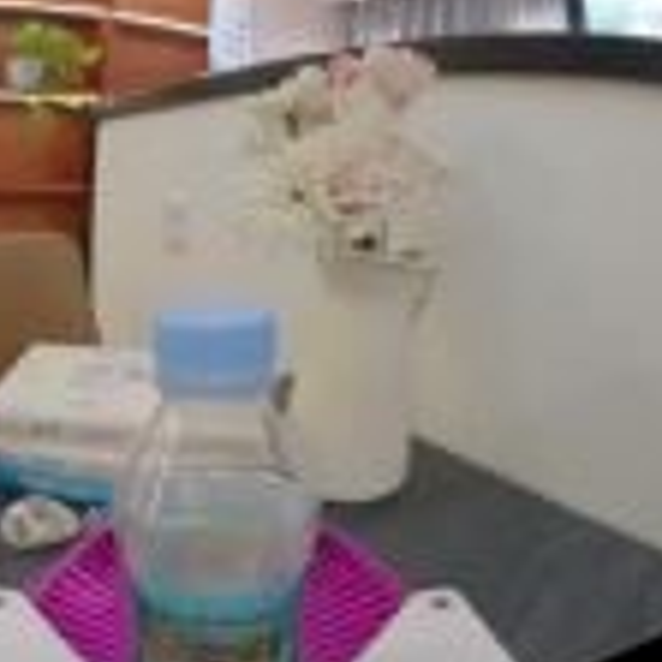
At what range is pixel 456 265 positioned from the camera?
0.518 metres

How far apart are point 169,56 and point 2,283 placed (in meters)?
1.964

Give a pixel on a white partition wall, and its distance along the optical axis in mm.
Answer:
(647, 289), 381 mm

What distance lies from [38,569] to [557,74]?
22.83 inches

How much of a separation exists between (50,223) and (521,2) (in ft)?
8.045

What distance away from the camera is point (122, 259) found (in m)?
1.075

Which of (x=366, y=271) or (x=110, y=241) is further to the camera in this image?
(x=110, y=241)

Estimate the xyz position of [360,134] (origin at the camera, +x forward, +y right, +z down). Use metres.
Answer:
(0.344, 0.025, -0.135)

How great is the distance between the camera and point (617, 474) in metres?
0.411

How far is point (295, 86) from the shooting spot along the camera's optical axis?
1.299 feet

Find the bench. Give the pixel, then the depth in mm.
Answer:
(527,557), 373 mm

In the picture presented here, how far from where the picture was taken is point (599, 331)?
418 mm

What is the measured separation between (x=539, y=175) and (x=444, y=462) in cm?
29.4

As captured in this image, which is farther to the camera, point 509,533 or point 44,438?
point 509,533

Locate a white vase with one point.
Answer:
[348, 372]

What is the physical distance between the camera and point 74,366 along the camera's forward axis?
0.431m

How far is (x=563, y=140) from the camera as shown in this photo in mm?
415

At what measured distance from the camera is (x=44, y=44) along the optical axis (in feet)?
5.411

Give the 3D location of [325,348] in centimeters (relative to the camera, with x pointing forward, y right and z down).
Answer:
(42.1, -0.4, 1.4)

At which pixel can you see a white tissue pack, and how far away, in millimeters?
[68, 402], 364 millimeters

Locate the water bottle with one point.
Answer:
[217, 527]
